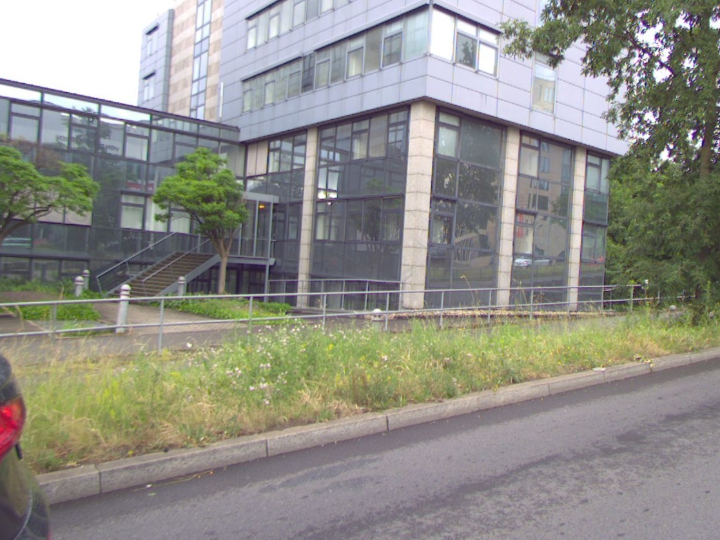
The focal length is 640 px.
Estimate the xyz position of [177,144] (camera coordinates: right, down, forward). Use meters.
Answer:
(-10.81, -7.18, 38.18)

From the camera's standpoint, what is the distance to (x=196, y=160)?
26674mm

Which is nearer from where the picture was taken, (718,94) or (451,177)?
(718,94)

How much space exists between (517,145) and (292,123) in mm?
10769

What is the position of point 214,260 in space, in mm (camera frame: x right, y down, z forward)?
(-6852, -455, 30316)

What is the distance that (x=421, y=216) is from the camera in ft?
78.7

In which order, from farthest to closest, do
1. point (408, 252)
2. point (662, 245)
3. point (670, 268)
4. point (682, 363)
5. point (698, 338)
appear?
point (408, 252), point (662, 245), point (670, 268), point (698, 338), point (682, 363)

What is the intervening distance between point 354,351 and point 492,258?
19490 mm

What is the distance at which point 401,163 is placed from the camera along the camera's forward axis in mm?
25082

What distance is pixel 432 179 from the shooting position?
24.5 meters

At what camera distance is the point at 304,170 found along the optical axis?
3069cm

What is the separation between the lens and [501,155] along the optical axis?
87.8ft

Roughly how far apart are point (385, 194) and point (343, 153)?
720cm

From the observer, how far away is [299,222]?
101 feet

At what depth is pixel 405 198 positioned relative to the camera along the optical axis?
80.7 ft

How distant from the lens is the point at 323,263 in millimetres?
29124

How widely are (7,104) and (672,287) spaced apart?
2829cm

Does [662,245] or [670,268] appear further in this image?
[662,245]

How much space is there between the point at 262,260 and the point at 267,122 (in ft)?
22.6

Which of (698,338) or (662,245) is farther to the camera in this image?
(662,245)

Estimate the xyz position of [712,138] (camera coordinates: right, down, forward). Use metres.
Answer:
(7.50, -2.70, 13.37)

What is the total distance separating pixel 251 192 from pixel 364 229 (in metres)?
7.67

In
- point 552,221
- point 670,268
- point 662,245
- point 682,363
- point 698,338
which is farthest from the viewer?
point 552,221
